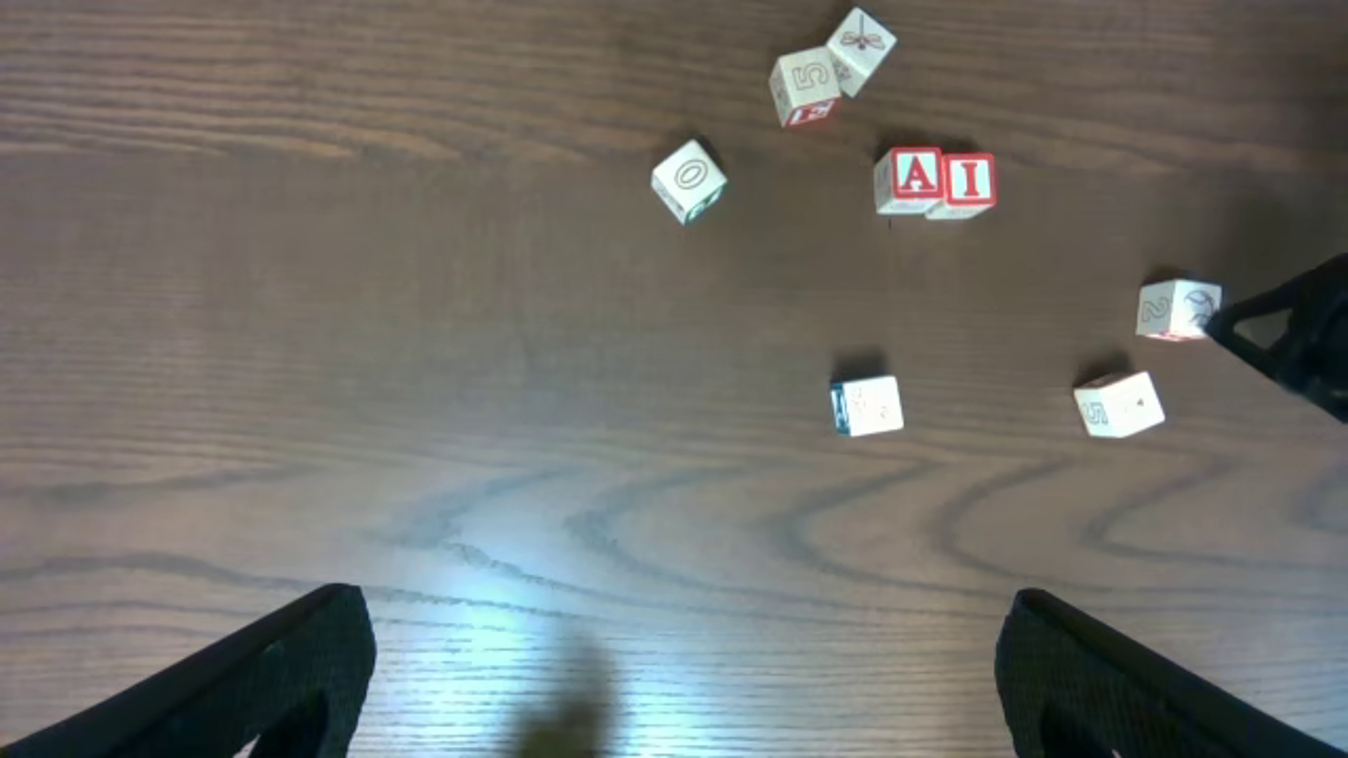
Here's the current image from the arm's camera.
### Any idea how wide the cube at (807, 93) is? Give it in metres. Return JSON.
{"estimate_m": 0.036}

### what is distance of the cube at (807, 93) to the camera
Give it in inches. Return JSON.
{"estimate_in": 15.0}

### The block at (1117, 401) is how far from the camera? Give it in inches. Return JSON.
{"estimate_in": 15.3}

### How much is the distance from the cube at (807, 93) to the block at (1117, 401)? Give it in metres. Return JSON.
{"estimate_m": 0.249}

